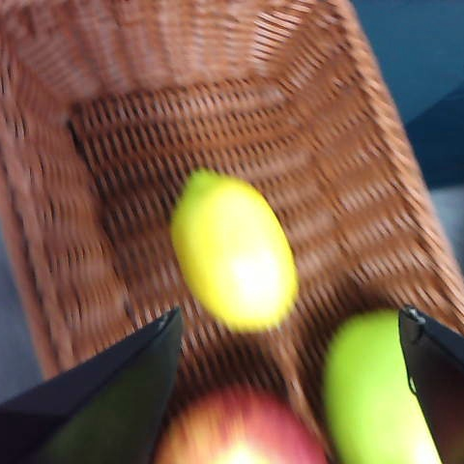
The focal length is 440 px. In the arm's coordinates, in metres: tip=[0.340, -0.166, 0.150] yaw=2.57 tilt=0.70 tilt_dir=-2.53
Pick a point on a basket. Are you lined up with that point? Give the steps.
Basket: at (109, 97)
Spot straight below the gripper: (226, 348)
Gap right in the picture: about -0.071 m
Gap up in the picture: about 0.136 m
Picture right, in the arm's axes = (cos(yaw), sin(yaw)) = (cos(2.57), sin(2.57)) = (-0.841, 0.541)
Picture up, in the arm's axes = (-sin(yaw), cos(yaw)) = (-0.541, -0.841)
Move = gap right * picture right + gap up * picture up = -0.071 * (-0.841, 0.541) + 0.136 * (-0.541, -0.841) = (-0.014, -0.153) m
New position = tip + move = (0.340, -0.166) + (-0.014, -0.153) = (0.326, -0.319) m
Length of the move = sqrt((-0.014)^2 + (-0.153)^2) = 0.154 m
Lined up (within 0.02 m)? 0.154 >= 0.02, so no
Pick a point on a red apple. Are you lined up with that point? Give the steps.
Red apple: at (237, 425)
Spot straight below the gripper: (226, 348)
Gap right in the picture: about -0.004 m
Gap up in the picture: about -0.031 m
Picture right, in the arm's axes = (cos(yaw), sin(yaw)) = (cos(2.57), sin(2.57)) = (-0.841, 0.541)
Picture up, in the arm's axes = (-sin(yaw), cos(yaw)) = (-0.541, -0.841)
Move = gap right * picture right + gap up * picture up = -0.004 * (-0.841, 0.541) + (-0.031) * (-0.541, -0.841) = (0.020, 0.024) m
New position = tip + move = (0.340, -0.166) + (0.020, 0.024) = (0.360, -0.142) m
Length of the move = sqrt(0.020^2 + 0.024^2) = 0.031 m
Lined up (within 0.02 m)? 0.031 >= 0.02, so no
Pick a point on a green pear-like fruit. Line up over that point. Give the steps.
Green pear-like fruit: at (374, 415)
Spot straight below the gripper: (226, 348)
Gap right in the picture: about 0.055 m
Gap up in the picture: about -0.029 m
Picture right, in the arm's axes = (cos(yaw), sin(yaw)) = (cos(2.57), sin(2.57)) = (-0.841, 0.541)
Picture up, in the arm's axes = (-sin(yaw), cos(yaw)) = (-0.541, -0.841)
Move = gap right * picture right + gap up * picture up = 0.055 * (-0.841, 0.541) + (-0.029) * (-0.541, -0.841) = (-0.031, 0.054) m
New position = tip + move = (0.340, -0.166) + (-0.031, 0.054) = (0.309, -0.112) m
Length of the move = sqrt((-0.031)^2 + 0.054^2) = 0.062 m
Already lined up (within 0.02 m)? 0.062 >= 0.02, so no
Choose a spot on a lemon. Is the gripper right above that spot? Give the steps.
Lemon: at (232, 248)
Spot straight below the gripper: (226, 348)
Gap right in the picture: about -0.007 m
Gap up in the picture: about 0.042 m
Picture right, in the arm's axes = (cos(yaw), sin(yaw)) = (cos(2.57), sin(2.57)) = (-0.841, 0.541)
Picture up, in the arm's axes = (-sin(yaw), cos(yaw)) = (-0.541, -0.841)
Move = gap right * picture right + gap up * picture up = -0.007 * (-0.841, 0.541) + 0.042 * (-0.541, -0.841) = (-0.017, -0.039) m
New position = tip + move = (0.340, -0.166) + (-0.017, -0.039) = (0.323, -0.205) m
Length of the move = sqrt((-0.017)^2 + (-0.039)^2) = 0.043 m
Lined up (within 0.02 m)? 0.043 >= 0.02, so no
